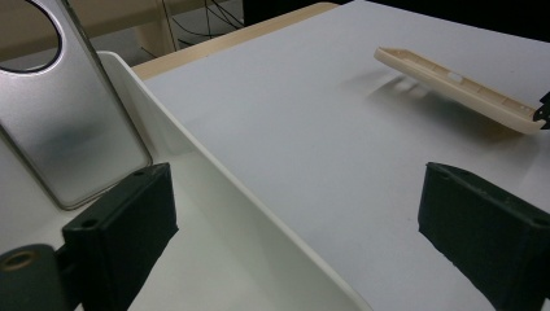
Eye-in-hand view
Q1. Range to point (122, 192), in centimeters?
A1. around 7.6 centimeters

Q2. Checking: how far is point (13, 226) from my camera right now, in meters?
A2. around 0.212 meters

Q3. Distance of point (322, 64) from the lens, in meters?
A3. around 0.411 meters

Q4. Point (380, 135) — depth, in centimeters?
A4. around 29.6 centimeters

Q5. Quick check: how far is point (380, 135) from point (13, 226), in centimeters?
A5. around 33.0 centimeters

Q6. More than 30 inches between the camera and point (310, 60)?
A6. no

